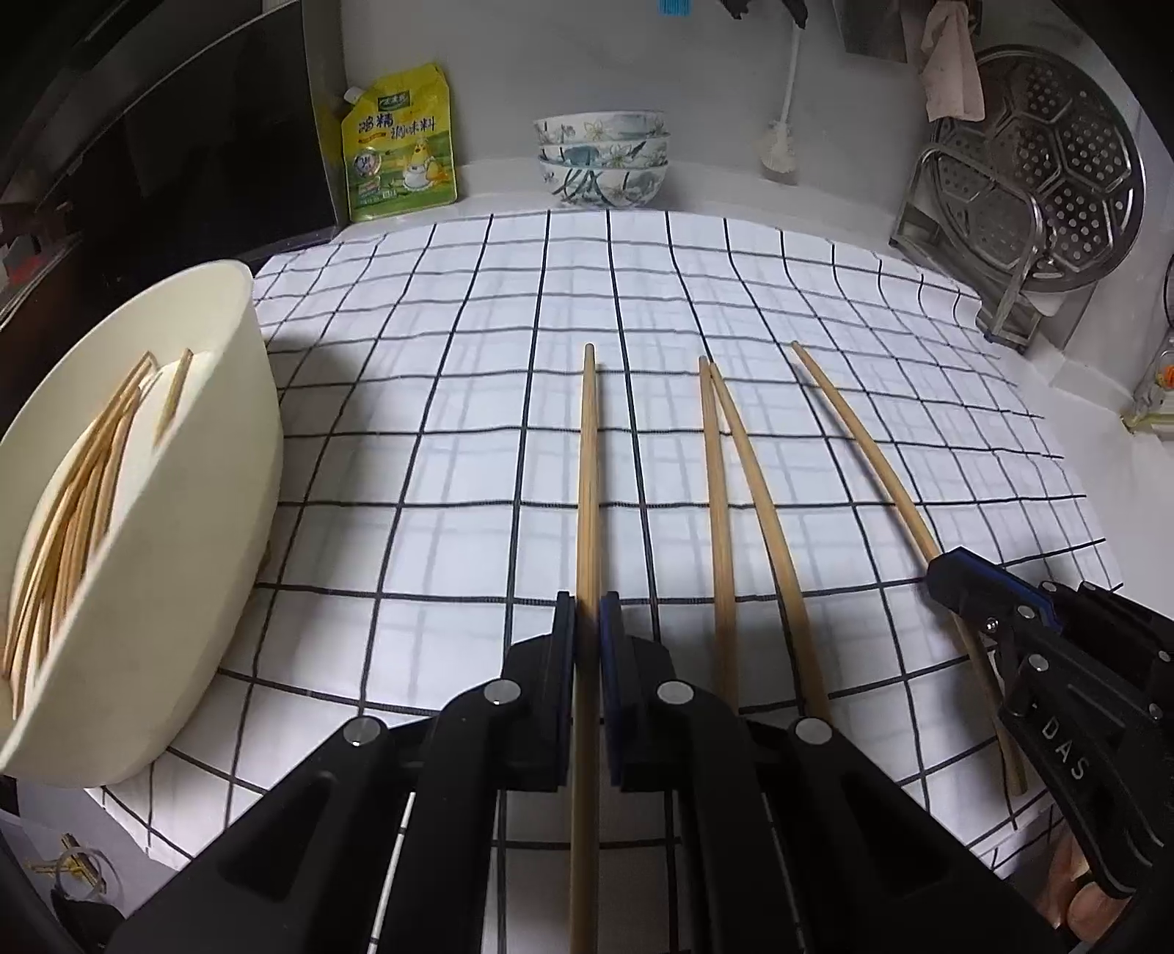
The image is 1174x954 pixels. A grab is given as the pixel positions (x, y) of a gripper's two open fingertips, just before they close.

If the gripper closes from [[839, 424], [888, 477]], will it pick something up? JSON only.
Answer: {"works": false, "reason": "too_narrow"}

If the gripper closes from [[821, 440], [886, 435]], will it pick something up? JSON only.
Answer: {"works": true}

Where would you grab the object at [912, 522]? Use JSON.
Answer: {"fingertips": [[836, 444], [880, 443]]}

